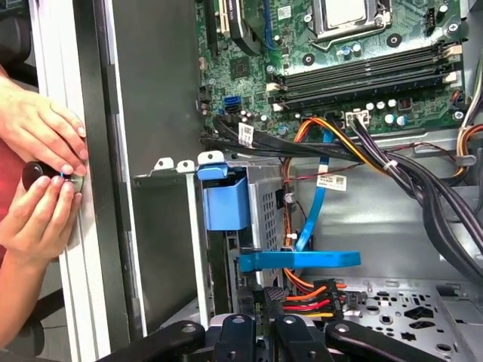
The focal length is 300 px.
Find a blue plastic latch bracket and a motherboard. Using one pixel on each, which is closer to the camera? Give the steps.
Blue plastic latch bracket: pixel (260, 260), depth ≈ 17.6 cm
Motherboard: pixel (376, 62), depth ≈ 26.4 cm
Depths: 17.6 < 26.4
Closer: blue plastic latch bracket
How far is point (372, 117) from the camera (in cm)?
27.2
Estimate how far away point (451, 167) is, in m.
0.261
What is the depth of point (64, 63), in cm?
44.4
